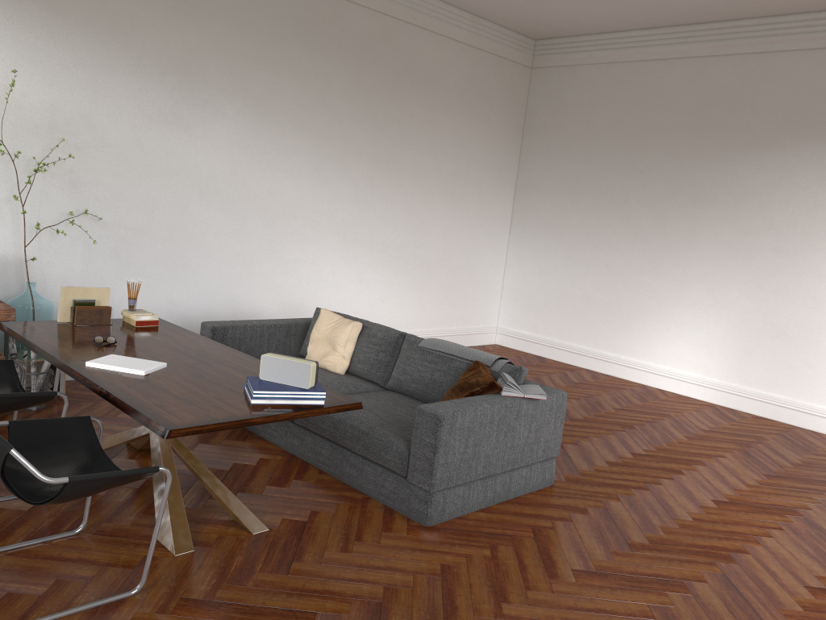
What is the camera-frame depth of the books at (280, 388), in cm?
345.0
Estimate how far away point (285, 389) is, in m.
3.443
